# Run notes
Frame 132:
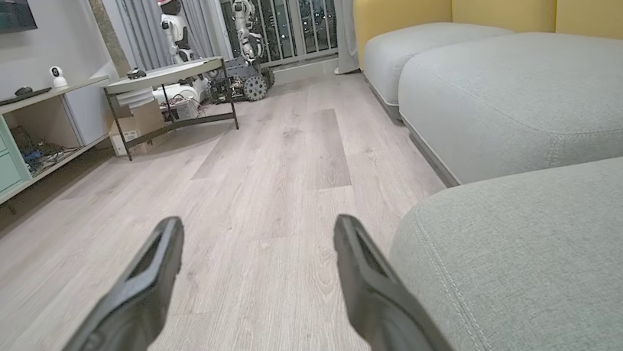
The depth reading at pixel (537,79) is 0.93 m.
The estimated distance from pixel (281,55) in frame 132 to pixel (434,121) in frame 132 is 3.04 m.
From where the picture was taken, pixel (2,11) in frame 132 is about 1.89 m away.
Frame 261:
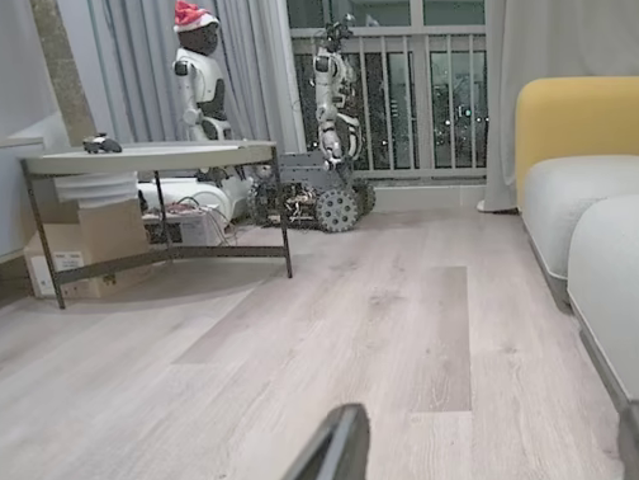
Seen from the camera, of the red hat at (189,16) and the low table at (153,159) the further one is the red hat.
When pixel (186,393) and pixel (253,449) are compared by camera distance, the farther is pixel (186,393).
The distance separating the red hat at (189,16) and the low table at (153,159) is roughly 1.51 m.
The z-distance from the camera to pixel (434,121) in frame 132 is 1.26 m.
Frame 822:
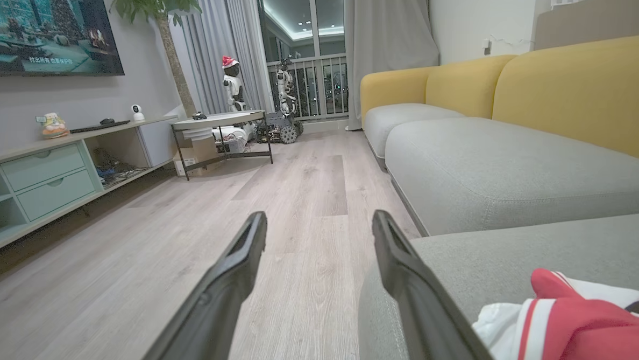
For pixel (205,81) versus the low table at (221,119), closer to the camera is the low table at (221,119).
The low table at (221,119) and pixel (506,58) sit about 1.96 m from each other.
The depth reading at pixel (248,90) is 3.62 m.
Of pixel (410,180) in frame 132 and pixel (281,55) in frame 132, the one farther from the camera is pixel (281,55) in frame 132.
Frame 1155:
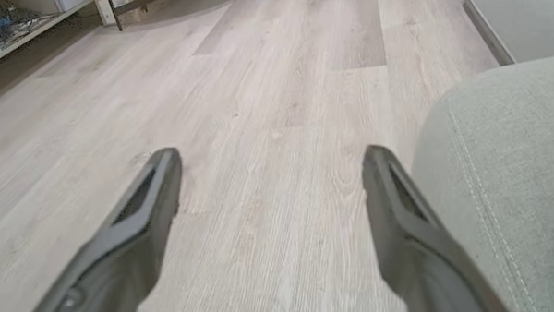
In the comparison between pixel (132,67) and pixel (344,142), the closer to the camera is pixel (344,142).
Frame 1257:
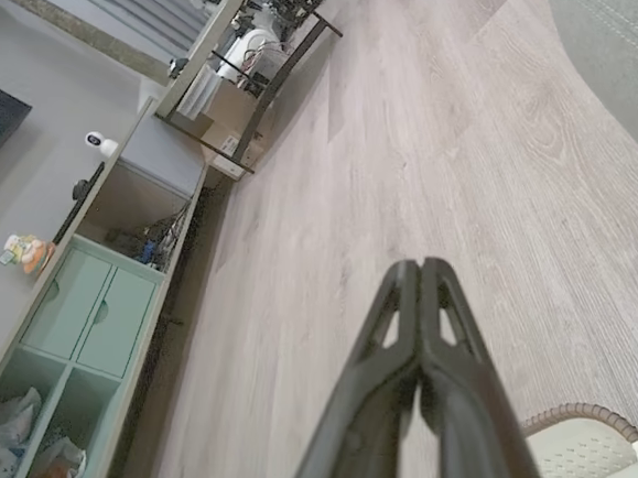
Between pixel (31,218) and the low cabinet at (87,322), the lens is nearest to the low cabinet at (87,322).
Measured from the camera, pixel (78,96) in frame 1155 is 1.65 m away.
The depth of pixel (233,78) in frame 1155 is 1.49 m.
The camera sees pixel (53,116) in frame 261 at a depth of 3.14 m.
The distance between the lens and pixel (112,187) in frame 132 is 1.86 m.
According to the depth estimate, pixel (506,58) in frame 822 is 1.56 m from the camera.
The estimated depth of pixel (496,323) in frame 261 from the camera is 1.69 m.
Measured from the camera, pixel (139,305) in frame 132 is 0.09 m away.
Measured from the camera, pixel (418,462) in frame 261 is 1.05 m away.
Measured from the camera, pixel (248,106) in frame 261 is 3.79 m away.
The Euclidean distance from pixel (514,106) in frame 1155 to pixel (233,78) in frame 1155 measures 1.14 m.
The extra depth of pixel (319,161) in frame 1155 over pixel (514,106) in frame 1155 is 0.61 m.
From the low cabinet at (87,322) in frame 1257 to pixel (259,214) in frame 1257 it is 0.64 m.
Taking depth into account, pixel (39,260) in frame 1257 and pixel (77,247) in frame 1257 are 0.31 m apart.
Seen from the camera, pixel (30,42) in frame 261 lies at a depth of 3.08 m.
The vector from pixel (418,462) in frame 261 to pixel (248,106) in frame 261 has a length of 2.99 m.
